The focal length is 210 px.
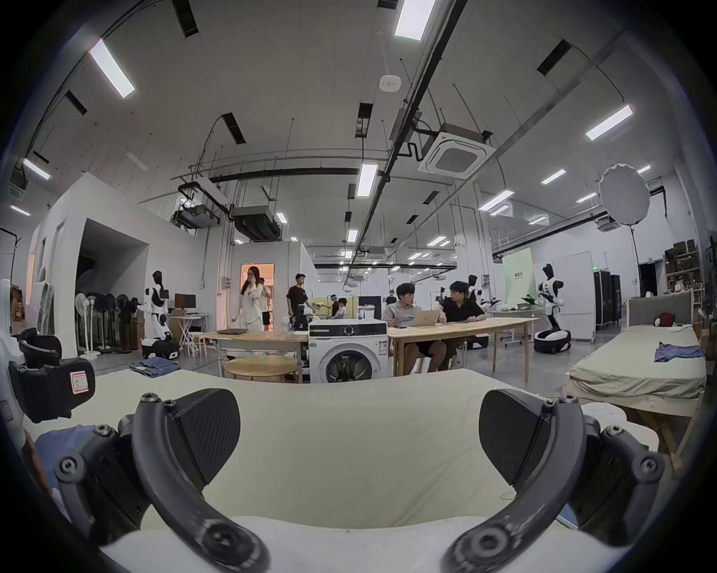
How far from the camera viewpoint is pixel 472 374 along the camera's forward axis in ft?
3.23

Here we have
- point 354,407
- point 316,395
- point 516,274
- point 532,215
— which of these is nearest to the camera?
point 354,407

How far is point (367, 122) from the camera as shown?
4.15 m

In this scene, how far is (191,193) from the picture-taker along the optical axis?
13.170ft

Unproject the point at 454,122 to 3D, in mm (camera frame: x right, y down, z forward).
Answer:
(2334, -3966, 3800)

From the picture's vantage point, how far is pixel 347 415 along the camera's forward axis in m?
0.66

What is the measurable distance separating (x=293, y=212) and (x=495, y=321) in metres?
8.64

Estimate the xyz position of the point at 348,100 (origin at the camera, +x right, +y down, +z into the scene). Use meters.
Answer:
(-0.205, -4.055, 3.476)

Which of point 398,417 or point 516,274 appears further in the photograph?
point 516,274

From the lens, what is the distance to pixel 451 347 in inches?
87.26

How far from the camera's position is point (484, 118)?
3.51 m

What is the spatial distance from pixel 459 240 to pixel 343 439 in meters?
7.29

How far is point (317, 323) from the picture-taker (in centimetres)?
152.2

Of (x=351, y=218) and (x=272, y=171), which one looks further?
(x=351, y=218)

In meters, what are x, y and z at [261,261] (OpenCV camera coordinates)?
(-3.065, -0.793, 6.249)

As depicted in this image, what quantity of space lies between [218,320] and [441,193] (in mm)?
8841

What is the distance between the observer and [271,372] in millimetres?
1560

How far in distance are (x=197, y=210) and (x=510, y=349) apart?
25.673ft

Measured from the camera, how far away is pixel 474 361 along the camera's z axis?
3074mm

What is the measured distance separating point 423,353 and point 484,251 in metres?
5.64

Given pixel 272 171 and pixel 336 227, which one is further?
pixel 336 227

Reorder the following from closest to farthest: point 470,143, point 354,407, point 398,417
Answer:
point 398,417 < point 354,407 < point 470,143

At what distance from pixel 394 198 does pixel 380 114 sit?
4.17m
